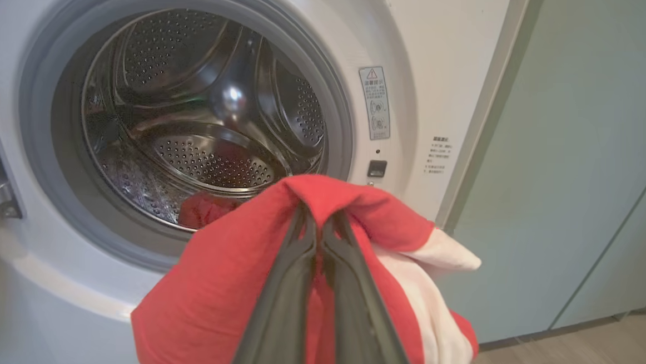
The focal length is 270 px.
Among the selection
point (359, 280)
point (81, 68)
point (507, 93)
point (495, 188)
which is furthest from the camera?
point (495, 188)

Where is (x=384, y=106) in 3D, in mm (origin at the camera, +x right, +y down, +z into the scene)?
(68, -82, 294)

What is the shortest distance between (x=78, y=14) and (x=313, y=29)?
0.195 metres

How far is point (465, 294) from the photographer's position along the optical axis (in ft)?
1.568

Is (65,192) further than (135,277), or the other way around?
(135,277)

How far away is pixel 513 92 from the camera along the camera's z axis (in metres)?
0.304

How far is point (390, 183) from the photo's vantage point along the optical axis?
0.340 m

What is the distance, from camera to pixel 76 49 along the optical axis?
222mm

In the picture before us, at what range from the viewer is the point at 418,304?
0.102 m

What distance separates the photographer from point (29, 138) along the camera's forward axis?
24.6cm

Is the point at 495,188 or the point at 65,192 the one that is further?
the point at 495,188

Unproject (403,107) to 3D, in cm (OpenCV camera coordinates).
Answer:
(8.7, -8.0, 28.9)

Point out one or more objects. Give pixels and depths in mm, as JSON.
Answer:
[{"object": "soft red-and-white garment", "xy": [223, 291], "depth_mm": 97}]

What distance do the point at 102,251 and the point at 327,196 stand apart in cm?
35.9

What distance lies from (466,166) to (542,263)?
31.3cm

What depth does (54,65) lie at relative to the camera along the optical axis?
22.4 cm

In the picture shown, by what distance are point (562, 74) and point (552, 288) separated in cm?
46.0

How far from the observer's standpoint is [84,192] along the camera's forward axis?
0.297 m
